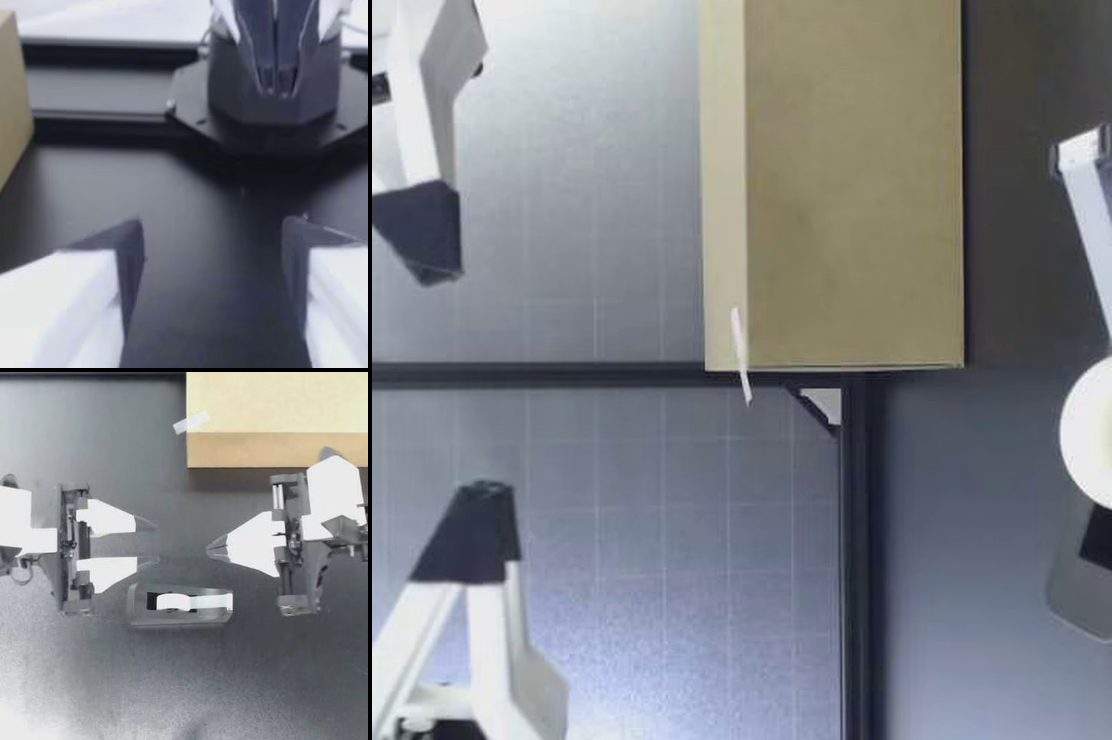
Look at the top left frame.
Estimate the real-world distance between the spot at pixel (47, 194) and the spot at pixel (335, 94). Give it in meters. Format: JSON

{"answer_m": 0.270}

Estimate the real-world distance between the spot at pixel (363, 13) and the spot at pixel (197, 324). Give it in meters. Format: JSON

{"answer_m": 0.541}

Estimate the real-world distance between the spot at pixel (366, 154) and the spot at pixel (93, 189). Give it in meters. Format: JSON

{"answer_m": 0.241}

